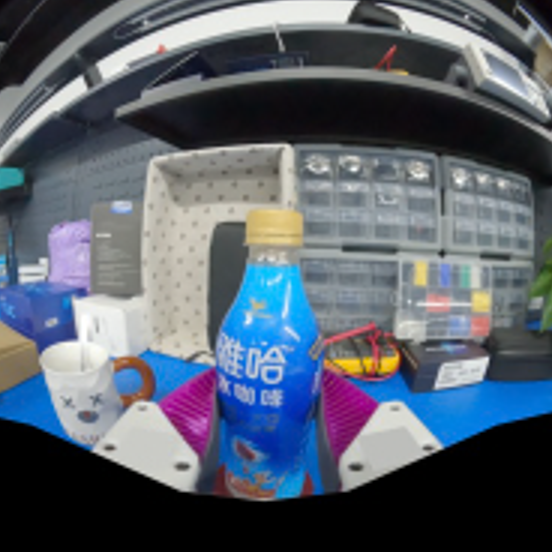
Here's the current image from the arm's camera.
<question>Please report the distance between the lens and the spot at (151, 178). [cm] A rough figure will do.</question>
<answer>About 39 cm.</answer>
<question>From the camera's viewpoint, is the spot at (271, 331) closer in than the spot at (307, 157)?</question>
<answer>Yes.</answer>
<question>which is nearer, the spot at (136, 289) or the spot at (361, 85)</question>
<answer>The spot at (361, 85).</answer>
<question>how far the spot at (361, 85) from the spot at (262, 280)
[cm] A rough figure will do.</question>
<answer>About 35 cm.</answer>
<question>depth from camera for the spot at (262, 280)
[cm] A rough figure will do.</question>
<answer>About 11 cm.</answer>
